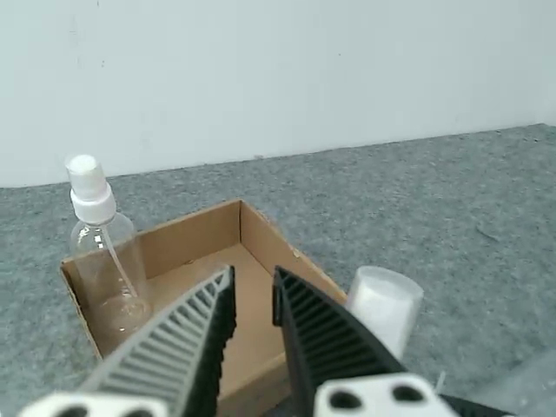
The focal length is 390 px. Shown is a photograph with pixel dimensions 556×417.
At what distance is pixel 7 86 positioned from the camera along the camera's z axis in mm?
451

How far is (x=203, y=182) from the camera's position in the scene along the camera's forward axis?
1.819ft

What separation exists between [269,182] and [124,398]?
50.0 centimetres

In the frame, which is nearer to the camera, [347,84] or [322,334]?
[322,334]

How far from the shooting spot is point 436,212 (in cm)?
53.3

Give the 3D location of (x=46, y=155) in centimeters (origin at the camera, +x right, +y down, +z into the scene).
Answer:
(-30.2, -7.2, 51.6)

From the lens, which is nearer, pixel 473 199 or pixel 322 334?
pixel 322 334

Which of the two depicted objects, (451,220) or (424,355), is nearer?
(424,355)

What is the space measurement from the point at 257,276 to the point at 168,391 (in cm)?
35.7

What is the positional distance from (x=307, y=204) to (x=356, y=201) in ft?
0.222

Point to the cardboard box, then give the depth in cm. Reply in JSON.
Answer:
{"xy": [261, 229], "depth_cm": 42.6}

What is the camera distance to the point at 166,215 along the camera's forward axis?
0.502 m

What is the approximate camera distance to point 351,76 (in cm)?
57.7

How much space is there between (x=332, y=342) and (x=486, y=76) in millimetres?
696

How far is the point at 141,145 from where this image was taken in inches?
21.46

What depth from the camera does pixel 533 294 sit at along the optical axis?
1.434 ft

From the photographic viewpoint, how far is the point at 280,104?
1.876 ft

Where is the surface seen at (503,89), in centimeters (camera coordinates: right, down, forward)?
(39.1, -20.9, 67.7)
